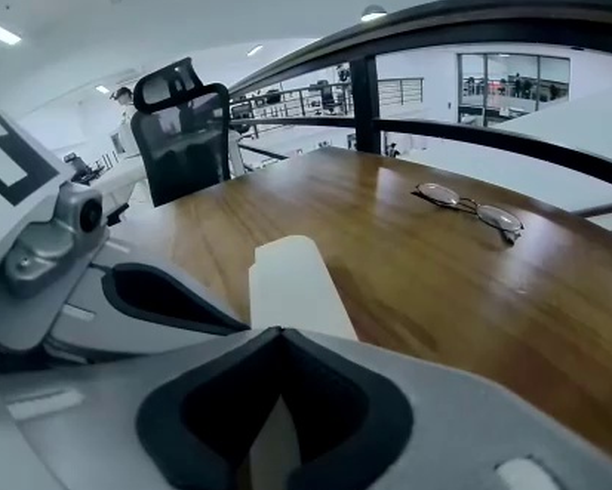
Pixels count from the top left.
Comparing point <258, 193> and point <126, 356>, the more distant object is point <258, 193>.
Of point <303, 56> and point <337, 282>, the camera is farther from point <303, 56>.
Point <123, 345> is at a depth of 7 cm.
Of point <329, 76> and point <194, 273>, the one farther from the camera is point <329, 76>.
As the crow flies, point <303, 56> to point <194, 273> is 68 cm.
Straight-line distance, point <258, 193> to point <329, 76>: 568 cm.
